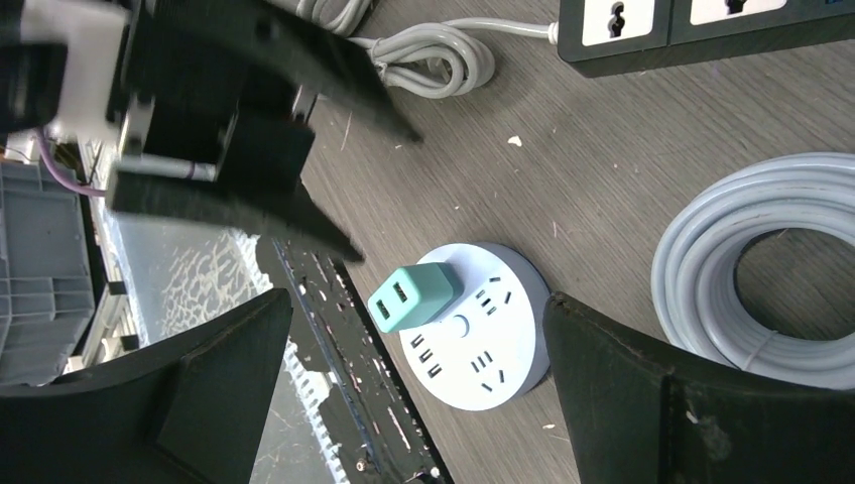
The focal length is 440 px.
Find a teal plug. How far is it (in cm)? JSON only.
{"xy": [422, 287], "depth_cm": 25.1}
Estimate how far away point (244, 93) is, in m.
0.21
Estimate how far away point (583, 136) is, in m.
0.26
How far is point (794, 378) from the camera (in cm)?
17.0
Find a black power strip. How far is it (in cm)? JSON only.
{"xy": [648, 34], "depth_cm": 20.7}
